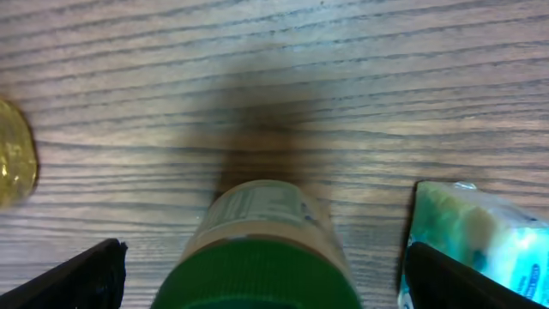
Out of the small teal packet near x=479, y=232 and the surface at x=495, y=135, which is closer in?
The small teal packet near x=479, y=232 sits closer.

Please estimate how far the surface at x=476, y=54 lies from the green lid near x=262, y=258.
Best guess: 133 mm.

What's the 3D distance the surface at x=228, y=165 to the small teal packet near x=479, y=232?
About 107 mm.

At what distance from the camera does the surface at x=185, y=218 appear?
Roughly 146 mm from the viewpoint.

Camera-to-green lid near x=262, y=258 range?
The green lid near x=262, y=258 sits about 68 mm away.

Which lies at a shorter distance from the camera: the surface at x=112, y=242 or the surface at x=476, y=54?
The surface at x=112, y=242 is closer to the camera.

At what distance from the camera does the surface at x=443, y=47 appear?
Roughly 126 mm from the viewpoint.

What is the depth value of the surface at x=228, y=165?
Its depth is about 139 mm.

